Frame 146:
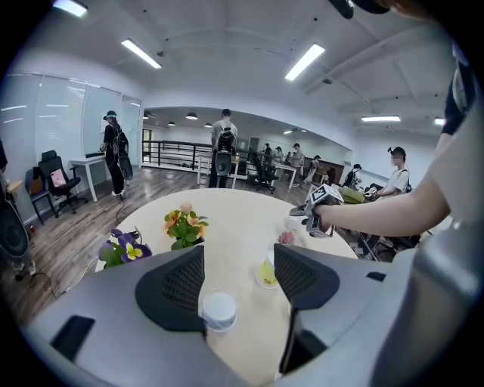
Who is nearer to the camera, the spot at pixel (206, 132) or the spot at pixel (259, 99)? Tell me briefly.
The spot at pixel (259, 99) is closer to the camera.
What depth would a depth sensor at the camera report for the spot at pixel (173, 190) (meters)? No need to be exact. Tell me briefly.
That's 2.2 metres.
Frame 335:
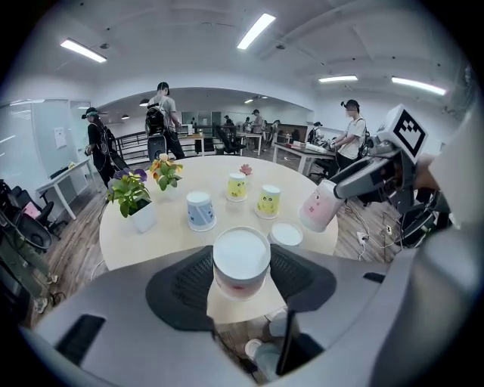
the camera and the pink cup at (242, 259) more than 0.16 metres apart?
No
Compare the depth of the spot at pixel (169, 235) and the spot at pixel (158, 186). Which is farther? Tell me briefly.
It would be the spot at pixel (158, 186).
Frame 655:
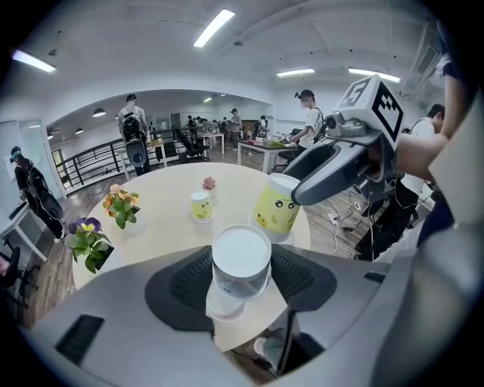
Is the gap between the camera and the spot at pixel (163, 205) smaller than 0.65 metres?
Yes
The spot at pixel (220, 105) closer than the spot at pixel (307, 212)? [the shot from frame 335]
No
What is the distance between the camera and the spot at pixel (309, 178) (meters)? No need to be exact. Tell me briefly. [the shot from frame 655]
0.1 metres or so.
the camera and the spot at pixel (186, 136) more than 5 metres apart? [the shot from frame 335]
No
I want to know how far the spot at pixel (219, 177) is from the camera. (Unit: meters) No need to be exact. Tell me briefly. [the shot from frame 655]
Maybe 0.6 metres.
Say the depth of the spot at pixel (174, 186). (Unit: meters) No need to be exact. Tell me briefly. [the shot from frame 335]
The depth is 0.3 metres.
